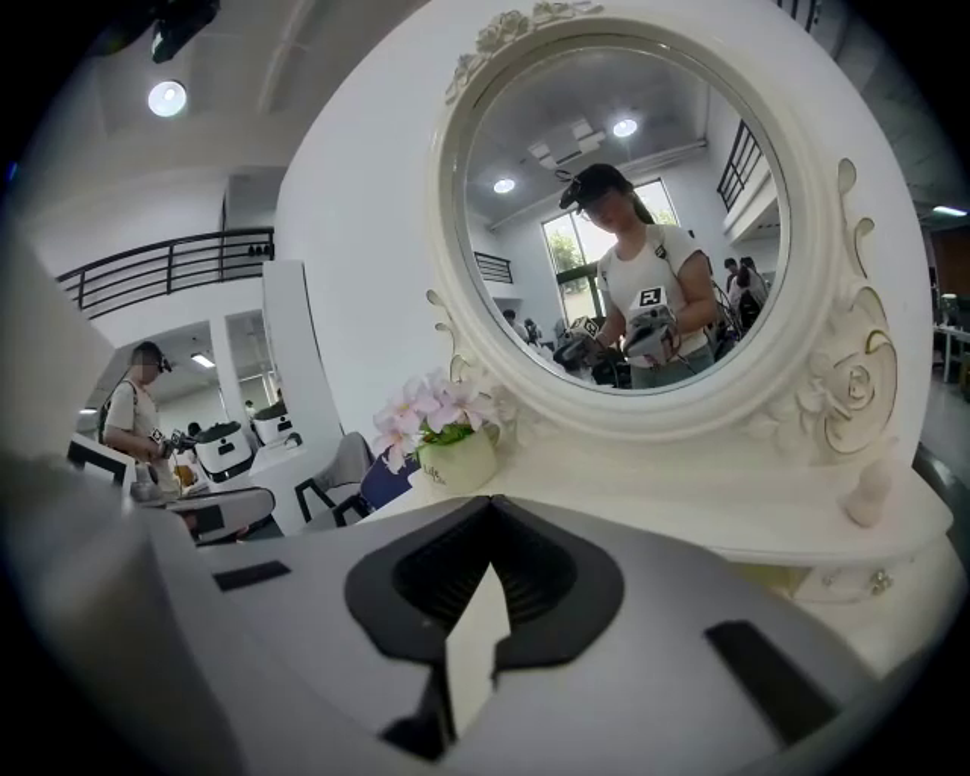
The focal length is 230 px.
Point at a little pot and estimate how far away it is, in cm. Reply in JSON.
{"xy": [456, 463], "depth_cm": 30.5}
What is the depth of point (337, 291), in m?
0.751
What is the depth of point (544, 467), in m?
0.340
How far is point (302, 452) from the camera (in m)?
1.058
